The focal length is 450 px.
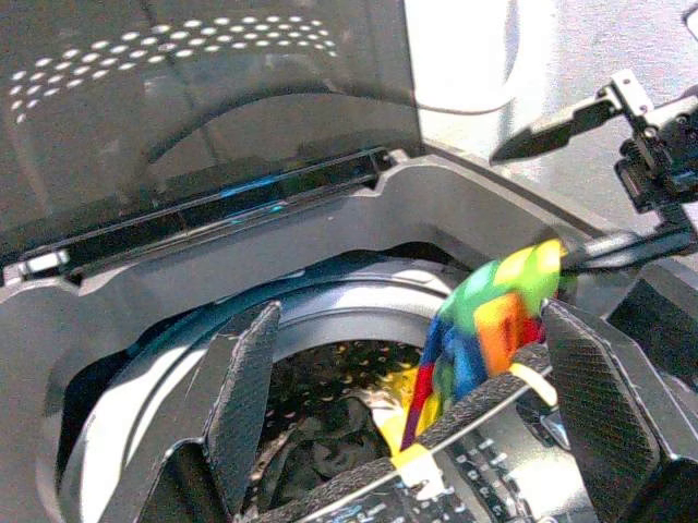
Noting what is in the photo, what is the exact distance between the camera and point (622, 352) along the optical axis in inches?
3.20

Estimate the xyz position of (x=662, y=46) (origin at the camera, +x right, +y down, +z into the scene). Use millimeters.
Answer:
(428, -295, 607)

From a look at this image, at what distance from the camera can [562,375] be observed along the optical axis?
0.320 ft

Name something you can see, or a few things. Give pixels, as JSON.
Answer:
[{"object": "drum", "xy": [326, 392]}]

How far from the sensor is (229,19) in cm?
38.5

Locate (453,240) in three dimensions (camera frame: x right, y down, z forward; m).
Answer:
(0.110, -0.022, 0.483)

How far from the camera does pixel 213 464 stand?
0.232 ft

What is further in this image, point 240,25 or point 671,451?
point 240,25

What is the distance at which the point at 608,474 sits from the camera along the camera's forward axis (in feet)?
0.256

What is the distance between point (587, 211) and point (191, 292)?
34.5cm

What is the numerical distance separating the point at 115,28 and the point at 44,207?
6.39 inches

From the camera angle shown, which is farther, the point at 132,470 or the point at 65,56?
the point at 65,56

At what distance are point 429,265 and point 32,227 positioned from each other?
15.74 inches

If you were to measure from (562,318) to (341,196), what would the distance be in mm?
340

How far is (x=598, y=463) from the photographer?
0.082m

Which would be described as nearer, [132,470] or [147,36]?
[132,470]

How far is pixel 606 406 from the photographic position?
0.080 meters

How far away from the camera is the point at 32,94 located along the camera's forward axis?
1.127 ft
